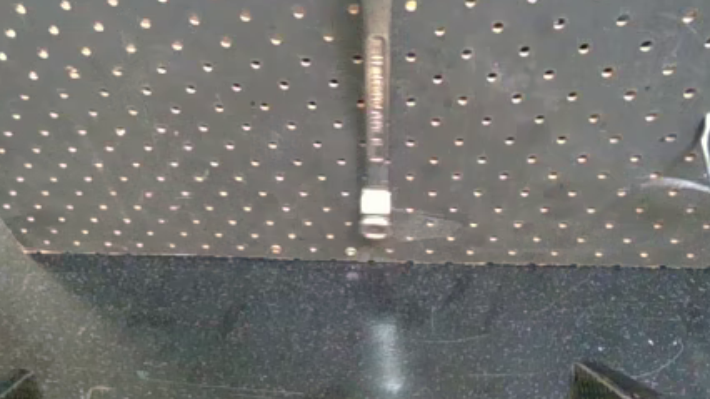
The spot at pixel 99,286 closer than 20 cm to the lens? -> no
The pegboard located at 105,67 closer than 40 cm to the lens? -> yes
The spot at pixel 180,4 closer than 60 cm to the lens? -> yes
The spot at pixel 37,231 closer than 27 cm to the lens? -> no
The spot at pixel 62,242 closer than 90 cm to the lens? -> yes
